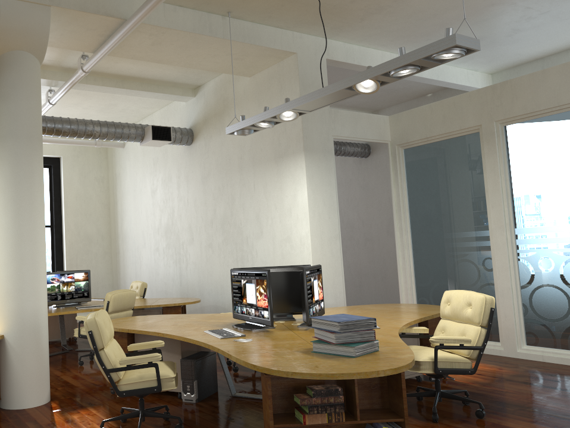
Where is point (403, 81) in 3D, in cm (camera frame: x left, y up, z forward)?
(-212, 244, 1037)

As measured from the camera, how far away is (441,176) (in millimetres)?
7976

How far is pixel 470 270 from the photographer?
7673 millimetres

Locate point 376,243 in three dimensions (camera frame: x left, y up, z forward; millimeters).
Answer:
(-1982, -665, 12451)

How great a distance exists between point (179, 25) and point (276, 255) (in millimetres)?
3444

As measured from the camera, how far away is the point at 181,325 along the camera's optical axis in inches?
208

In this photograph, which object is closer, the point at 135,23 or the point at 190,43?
the point at 135,23

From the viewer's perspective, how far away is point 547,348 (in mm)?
6958

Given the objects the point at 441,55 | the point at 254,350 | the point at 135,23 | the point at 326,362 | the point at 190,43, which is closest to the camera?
the point at 326,362

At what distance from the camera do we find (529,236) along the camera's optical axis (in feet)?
23.4

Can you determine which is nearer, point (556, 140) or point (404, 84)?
point (556, 140)

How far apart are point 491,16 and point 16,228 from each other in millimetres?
6701

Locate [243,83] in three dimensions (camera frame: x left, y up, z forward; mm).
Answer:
(660, 2051, 8335)

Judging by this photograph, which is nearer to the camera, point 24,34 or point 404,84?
point 24,34

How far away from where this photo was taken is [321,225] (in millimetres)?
7397

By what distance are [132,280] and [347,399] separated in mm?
8746

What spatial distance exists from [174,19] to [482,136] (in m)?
4.24

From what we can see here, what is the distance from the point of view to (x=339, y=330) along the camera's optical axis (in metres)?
3.68

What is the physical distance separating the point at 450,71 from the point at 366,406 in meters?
7.39

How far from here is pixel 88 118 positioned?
1059 cm

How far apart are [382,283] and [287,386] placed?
8.97 metres

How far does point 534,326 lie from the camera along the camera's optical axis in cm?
709

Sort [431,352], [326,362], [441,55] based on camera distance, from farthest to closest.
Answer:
[431,352]
[441,55]
[326,362]
